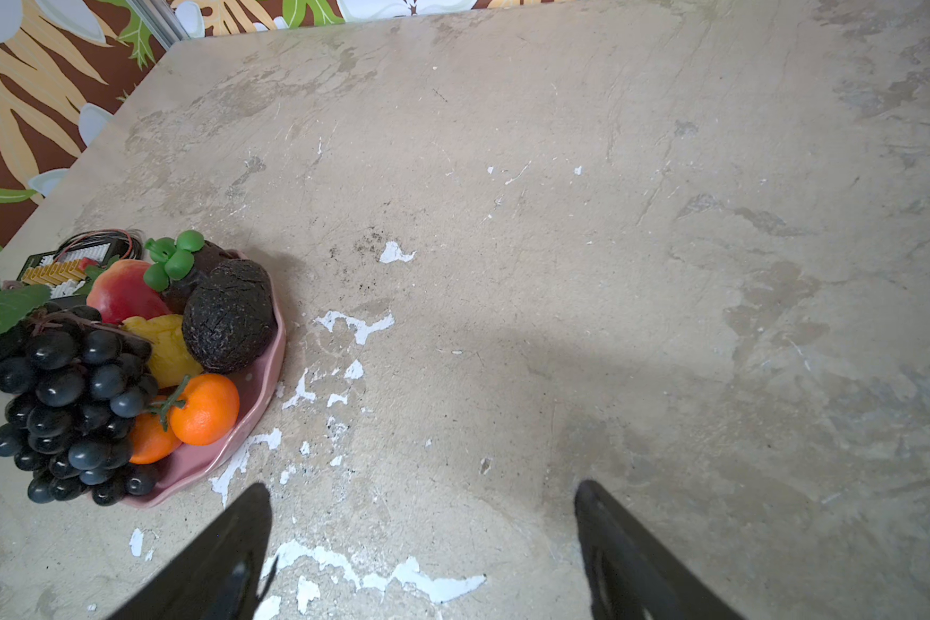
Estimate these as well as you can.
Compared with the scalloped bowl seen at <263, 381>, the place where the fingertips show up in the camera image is lower.
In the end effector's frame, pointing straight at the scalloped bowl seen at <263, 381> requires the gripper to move down.
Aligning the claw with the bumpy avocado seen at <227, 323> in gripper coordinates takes 13.1 centimetres to the left and 3.3 centimetres down.
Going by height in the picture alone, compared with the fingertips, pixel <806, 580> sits lower.
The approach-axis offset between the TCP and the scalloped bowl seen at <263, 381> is 14.0 centimetres.
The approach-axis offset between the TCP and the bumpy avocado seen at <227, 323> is 14.7 centimetres.
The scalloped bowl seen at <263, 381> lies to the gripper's left.
